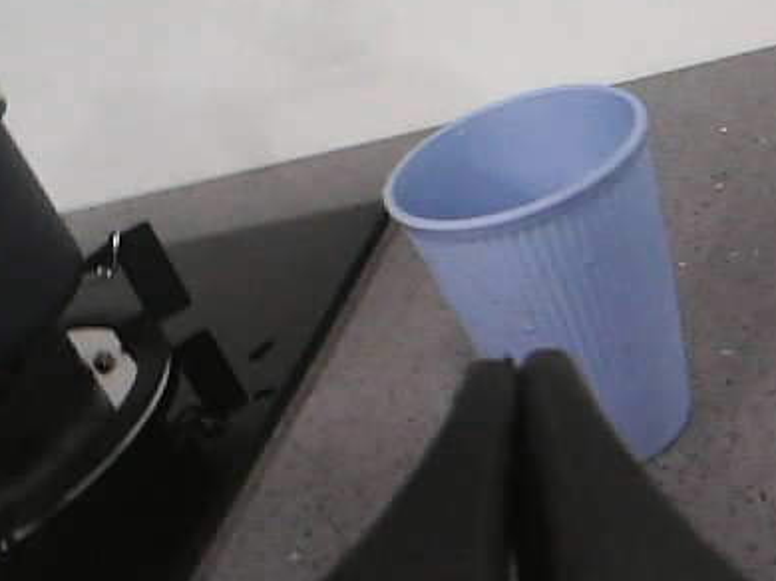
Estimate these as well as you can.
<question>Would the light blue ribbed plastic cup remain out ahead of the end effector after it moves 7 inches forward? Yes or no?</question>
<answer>no</answer>
